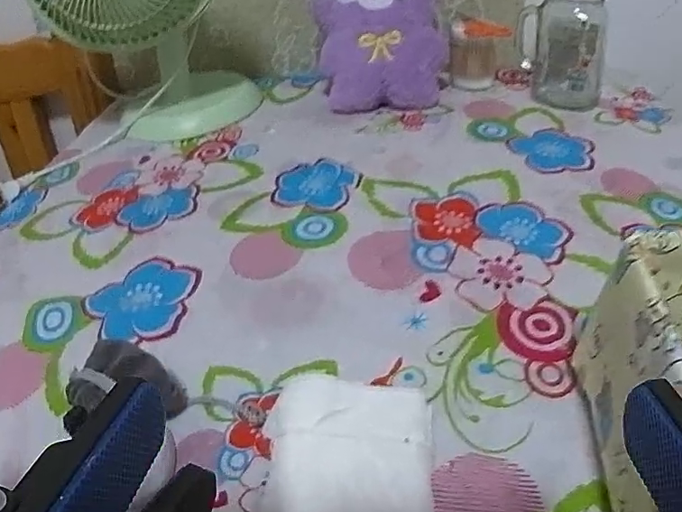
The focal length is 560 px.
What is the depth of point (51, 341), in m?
0.311
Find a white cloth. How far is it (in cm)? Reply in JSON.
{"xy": [349, 480], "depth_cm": 21.2}
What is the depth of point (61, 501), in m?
0.065
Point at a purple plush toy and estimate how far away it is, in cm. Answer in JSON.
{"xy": [374, 4], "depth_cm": 55.2}
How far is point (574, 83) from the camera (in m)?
0.557
